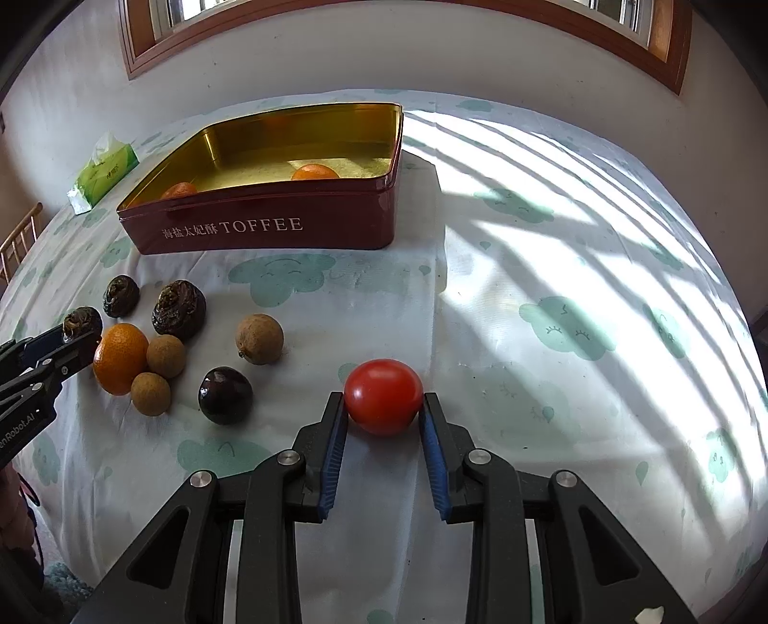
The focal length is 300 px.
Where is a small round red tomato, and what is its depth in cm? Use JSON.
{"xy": [382, 390], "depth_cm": 10.5}
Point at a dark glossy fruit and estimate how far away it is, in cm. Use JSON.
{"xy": [225, 395], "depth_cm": 11.3}
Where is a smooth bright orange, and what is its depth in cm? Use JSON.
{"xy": [310, 172], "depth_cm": 18.7}
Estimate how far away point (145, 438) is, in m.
0.115
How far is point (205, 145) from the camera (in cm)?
25.8
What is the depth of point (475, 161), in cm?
26.0
